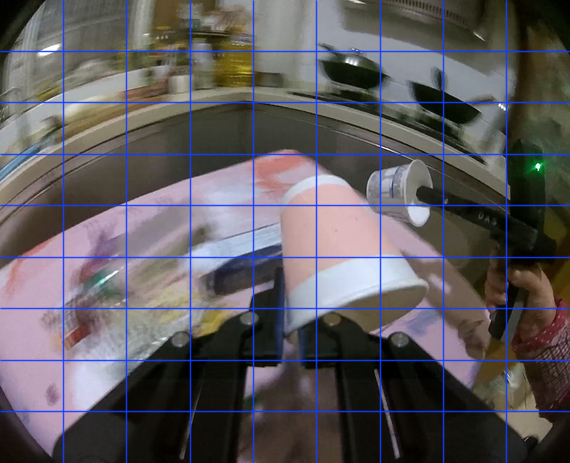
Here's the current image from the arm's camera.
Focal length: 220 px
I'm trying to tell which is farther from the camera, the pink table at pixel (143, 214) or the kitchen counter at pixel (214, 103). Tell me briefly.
The kitchen counter is more distant.
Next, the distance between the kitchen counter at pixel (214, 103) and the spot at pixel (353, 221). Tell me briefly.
Best guess: 74.7 cm.
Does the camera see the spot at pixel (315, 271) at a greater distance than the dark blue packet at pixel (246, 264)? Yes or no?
No.
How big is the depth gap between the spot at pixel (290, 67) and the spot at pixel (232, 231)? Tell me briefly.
Estimated 69.2 cm.
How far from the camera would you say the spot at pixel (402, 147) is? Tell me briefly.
The camera is 56.8 cm from the spot at pixel (402, 147).
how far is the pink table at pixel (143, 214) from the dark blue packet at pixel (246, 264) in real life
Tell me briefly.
Somewhere around 23.5 cm.
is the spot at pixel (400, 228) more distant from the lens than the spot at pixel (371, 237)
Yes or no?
Yes.
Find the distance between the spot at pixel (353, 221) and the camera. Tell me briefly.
Around 11.3 cm.
